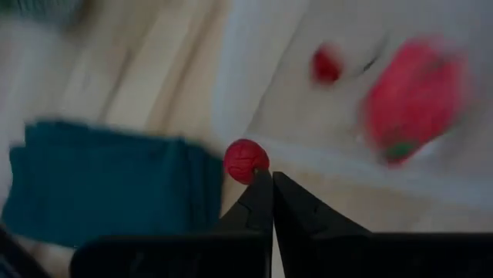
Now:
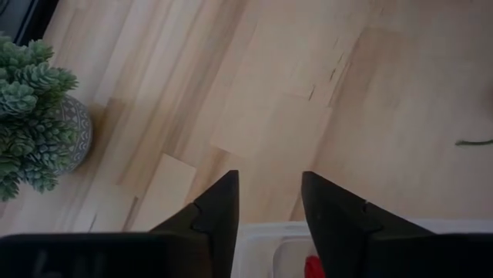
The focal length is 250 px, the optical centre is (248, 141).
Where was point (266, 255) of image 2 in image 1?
[252, 98]
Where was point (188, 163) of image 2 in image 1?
[183, 16]
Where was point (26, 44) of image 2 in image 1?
out of view
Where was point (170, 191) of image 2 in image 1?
[164, 44]
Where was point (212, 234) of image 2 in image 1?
on the gripper
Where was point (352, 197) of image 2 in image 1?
on the gripper
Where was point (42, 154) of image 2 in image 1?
out of view
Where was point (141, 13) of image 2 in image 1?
out of view
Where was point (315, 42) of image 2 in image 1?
out of view
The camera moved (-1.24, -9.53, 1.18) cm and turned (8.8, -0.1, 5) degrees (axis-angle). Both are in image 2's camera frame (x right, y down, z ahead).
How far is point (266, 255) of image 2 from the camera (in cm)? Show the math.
In image 1: (252, 98)
Lens distortion: small
Corrected for the turn = (252, 98) rotated by (-8.8, 0.1, -5) degrees = (250, 137)
Shift in y = 137 - 255 = -118 px
Pixels from centre = 137 - 141 = -4 px
Depth = (focal length * move down - pixels from centre * move ahead) / shift = (250 * (-9.53) - (-4) * 1.18) / (-118) = (-2382.5 - (-4.72)) / (-118) = -2377.78 / (-118) = 20.2 cm
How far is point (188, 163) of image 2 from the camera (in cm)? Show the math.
In image 1: (183, 16)
Lens distortion: small
Corrected for the turn = (183, 16) rotated by (-8.8, 0.1, -5) degrees = (179, 66)
Shift in y = 66 - 163 = -97 px
Pixels from centre = 66 - 141 = -75 px
Depth = (focal length * move down - pixels from centre * move ahead) / shift = (250 * (-9.53) - (-75) * 1.18) / (-97) = (-2382.5 - (-88.5)) / (-97) = -2294 / (-97) = 23.6 cm
